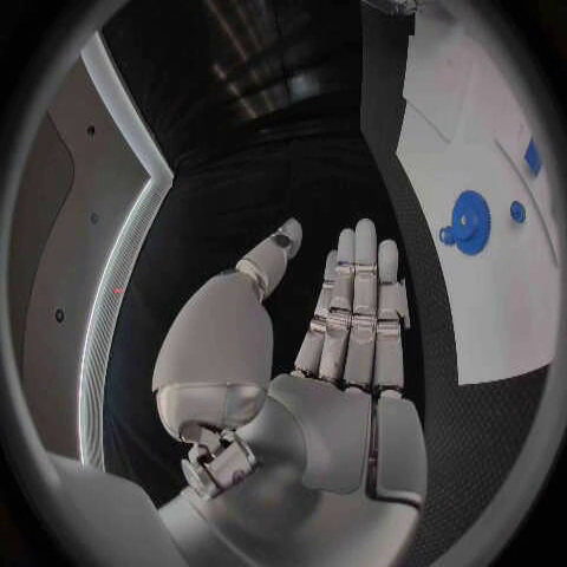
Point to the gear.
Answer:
[469, 223]

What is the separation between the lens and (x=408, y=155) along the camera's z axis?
0.24 m

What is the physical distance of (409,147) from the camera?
0.22 meters

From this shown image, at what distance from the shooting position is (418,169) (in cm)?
21.1

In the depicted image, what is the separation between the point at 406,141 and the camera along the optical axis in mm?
226

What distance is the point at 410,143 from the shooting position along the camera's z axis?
8.47 inches
